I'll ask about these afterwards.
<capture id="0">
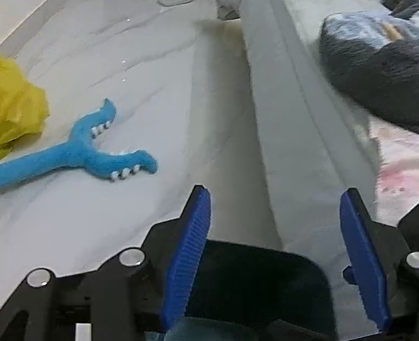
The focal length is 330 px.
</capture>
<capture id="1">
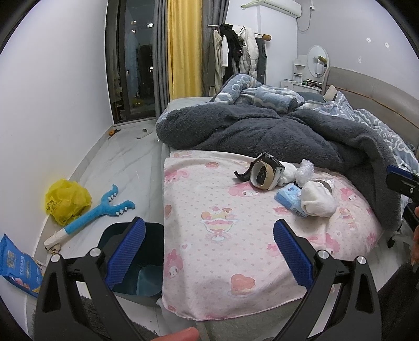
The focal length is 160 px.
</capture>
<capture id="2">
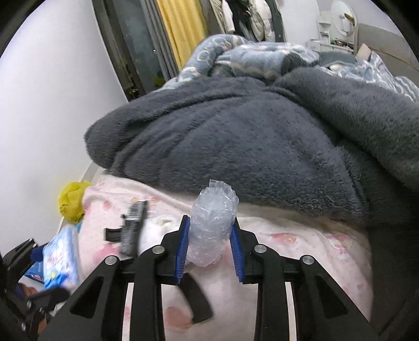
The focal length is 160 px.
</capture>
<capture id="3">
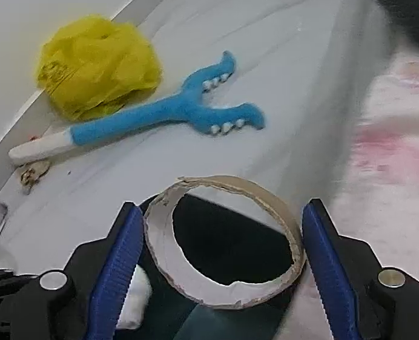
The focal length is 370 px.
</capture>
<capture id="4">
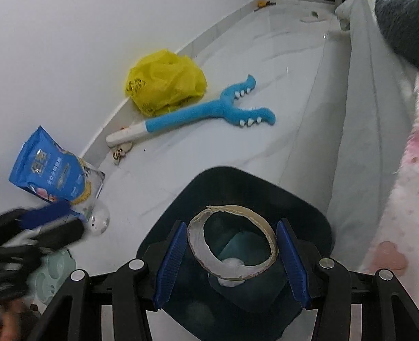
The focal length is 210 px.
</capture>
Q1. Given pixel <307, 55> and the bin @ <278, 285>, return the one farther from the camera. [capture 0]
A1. pixel <307, 55>

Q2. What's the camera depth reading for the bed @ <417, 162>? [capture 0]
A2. 34.2 centimetres

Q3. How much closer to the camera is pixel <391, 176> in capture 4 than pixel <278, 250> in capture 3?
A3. 28.0 centimetres

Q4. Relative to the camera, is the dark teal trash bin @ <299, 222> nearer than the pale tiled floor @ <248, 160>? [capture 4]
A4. yep

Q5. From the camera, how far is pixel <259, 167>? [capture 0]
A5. 93.6 centimetres

